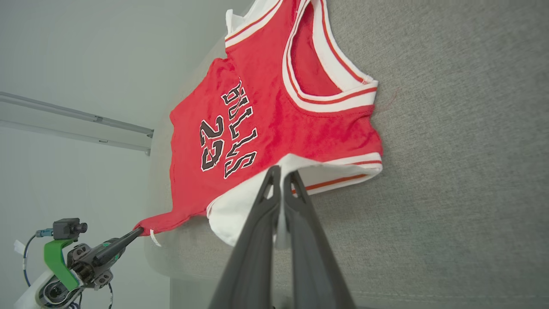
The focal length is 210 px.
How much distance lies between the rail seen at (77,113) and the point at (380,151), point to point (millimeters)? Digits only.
1202
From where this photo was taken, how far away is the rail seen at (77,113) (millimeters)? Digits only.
896
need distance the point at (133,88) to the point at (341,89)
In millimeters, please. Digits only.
988
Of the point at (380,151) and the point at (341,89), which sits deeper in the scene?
point at (341,89)
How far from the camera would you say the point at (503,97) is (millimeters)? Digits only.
125
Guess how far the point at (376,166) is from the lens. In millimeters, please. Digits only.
170
